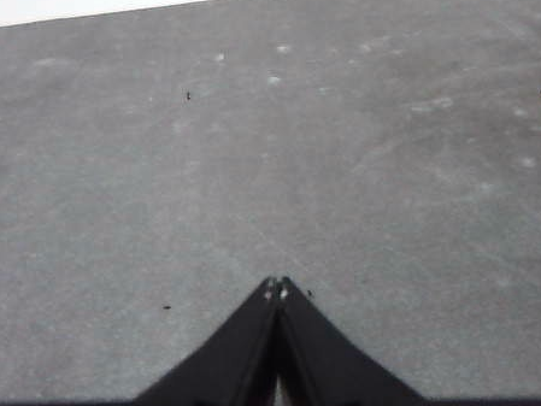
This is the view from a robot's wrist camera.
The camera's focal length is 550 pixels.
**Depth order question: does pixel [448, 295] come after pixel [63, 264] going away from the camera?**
No

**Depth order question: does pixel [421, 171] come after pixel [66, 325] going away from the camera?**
Yes

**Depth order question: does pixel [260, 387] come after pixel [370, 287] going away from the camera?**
No

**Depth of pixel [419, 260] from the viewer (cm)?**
28.5

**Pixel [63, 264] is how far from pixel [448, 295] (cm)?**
21.0

